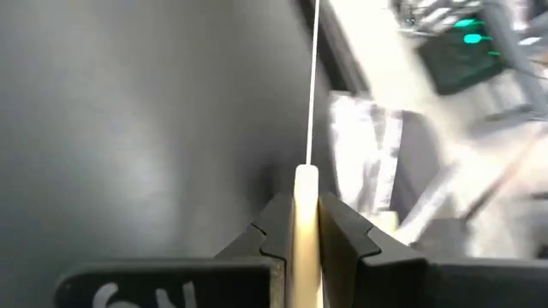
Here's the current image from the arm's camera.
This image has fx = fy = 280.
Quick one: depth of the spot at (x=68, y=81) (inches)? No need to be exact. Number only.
7
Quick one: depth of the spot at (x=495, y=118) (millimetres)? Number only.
2624
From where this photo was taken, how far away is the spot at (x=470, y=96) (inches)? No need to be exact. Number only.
104
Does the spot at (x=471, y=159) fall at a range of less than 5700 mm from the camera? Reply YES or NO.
YES
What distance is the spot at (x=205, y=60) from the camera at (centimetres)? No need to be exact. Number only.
25
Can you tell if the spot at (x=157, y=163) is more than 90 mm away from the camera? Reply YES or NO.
YES
